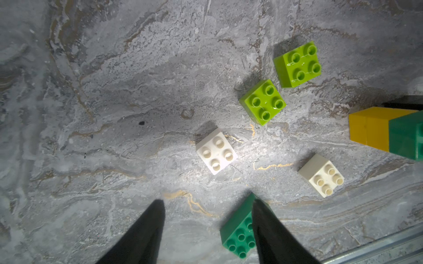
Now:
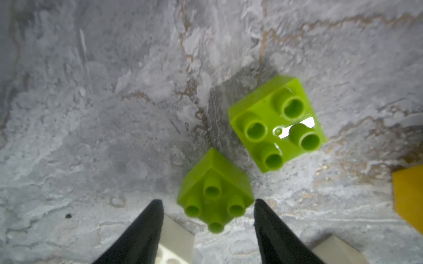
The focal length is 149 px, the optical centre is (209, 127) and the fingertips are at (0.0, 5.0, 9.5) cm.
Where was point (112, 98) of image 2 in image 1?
[213, 38]
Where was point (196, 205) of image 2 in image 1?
[259, 98]
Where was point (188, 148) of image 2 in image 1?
[246, 79]
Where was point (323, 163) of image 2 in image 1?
[313, 101]
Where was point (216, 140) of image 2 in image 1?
[263, 77]
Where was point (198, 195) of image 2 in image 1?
[262, 92]
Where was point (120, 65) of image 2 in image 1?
[224, 22]
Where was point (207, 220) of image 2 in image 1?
[263, 109]
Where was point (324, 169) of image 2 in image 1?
[314, 105]
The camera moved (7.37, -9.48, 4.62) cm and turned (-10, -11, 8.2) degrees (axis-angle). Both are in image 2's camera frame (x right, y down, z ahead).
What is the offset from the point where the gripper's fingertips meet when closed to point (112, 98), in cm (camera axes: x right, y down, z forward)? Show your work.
In image 1: (213, 38)
Lens distortion: small
With the camera's turn undone = (213, 38) rotated by (10, 11, -8.2) degrees = (228, -6)
Shift in x = 228 − 112 = 116 px
Pixels from centre = 228 − 209 = 19 px
Depth = (focal length × move right − pixels from centre × move ahead) / shift = (149 × 7.37 − 19 × 4.62) / 116 = (1098.13 − 87.78) / 116 = 1010.35 / 116 = 8.7 cm
Right of the camera = (x − centre x) × depth / focal length = (112 − 209) × 8.7 / 149 = -5.7 cm
Down from the camera = (y − centre y) × depth / focal length = (98 − 127) × 8.7 / 149 = -1.7 cm
From the fingertips = (right, down, depth) − fingertips = (-5.7, -1.7, 8.7) − (0.0, 5.0, 9.5) = (-5.7, -6.7, -0.8) cm
If I closed now, would that point be between the fingertips? no
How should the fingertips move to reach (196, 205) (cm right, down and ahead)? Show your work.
In image 1: (259, 98)
Lens distortion: small
With the camera's turn undone = (259, 98) rotated by (10, 11, -8.2) degrees = (290, 55)
Shift in y = 55 − 205 = -150 px
Pixels from centre = 55 − 127 = -72 px
Depth = (focal length × move down − pixels from centre × move ahead) / shift = (149 × (-9.48) − (-72) × 4.62) / (-150) = (-1412.52 − (-332.64)) / (-150) = -1079.88 / (-150) = 7.2 cm
Right of the camera ≈ -0.6 cm
Down from the camera ≈ 3.5 cm
From the fingertips = (right, down, depth) − fingertips = (-0.6, 3.5, 7.2) − (0.0, 5.0, 9.5) = (-0.6, -1.5, -2.3) cm
If I closed now, would that point be between the fingertips? no
